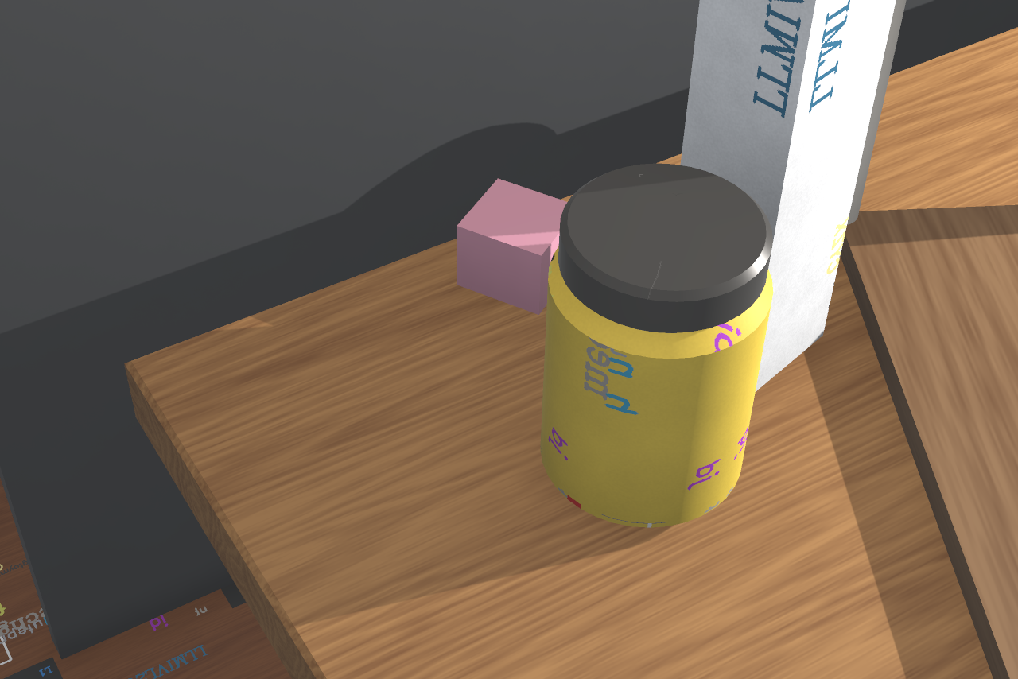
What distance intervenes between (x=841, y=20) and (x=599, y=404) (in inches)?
4.81

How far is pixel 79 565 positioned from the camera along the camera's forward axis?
3.580ft

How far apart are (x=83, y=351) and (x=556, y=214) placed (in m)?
0.530

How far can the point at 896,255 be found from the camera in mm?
540

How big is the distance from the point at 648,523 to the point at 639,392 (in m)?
0.055

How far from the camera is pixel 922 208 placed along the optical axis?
55.9 centimetres

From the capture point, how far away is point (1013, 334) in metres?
0.512

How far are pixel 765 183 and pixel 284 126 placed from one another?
552mm

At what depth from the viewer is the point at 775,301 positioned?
0.478 m

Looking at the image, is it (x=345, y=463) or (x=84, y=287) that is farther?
(x=84, y=287)

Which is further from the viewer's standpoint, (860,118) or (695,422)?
(860,118)

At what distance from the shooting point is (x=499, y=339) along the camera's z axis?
52.1 cm

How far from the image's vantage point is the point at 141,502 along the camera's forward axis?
108.5cm

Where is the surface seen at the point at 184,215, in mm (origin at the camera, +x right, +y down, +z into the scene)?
(-198, -76, 949)

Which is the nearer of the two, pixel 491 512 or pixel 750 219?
pixel 750 219

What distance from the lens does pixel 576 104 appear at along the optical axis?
1.073 meters

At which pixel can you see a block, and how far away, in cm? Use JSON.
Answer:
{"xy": [510, 245], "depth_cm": 51.5}

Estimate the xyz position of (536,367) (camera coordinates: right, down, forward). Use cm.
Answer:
(0.9, 0.9, 51.1)
